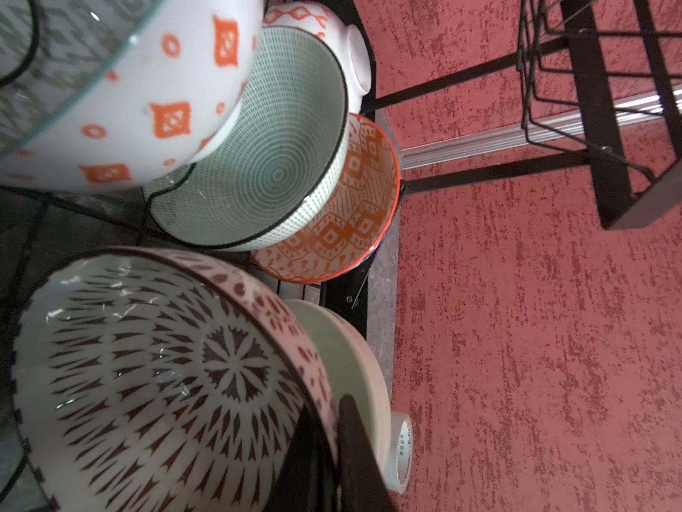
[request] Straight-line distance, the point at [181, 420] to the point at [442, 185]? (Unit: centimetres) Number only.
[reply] 23.6
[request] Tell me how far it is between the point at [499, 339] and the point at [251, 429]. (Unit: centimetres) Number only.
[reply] 53.6
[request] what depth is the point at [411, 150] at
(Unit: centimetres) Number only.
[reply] 72.1
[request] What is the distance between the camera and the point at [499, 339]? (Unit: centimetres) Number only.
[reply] 54.4
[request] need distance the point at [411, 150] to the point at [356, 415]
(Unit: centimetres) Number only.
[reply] 72.4
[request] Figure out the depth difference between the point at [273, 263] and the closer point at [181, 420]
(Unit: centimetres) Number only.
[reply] 6.9
